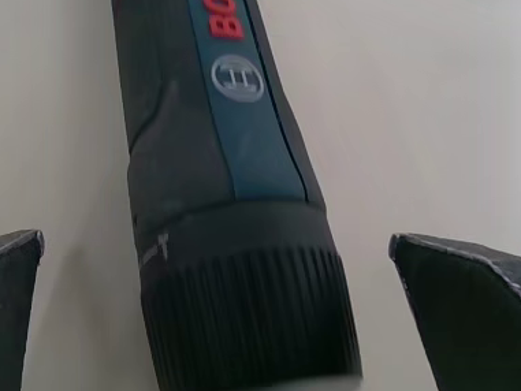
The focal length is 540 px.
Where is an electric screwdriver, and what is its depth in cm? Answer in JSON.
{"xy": [246, 309], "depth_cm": 8.3}
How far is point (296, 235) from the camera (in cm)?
8.7
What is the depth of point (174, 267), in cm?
8.8
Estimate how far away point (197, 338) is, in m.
0.09
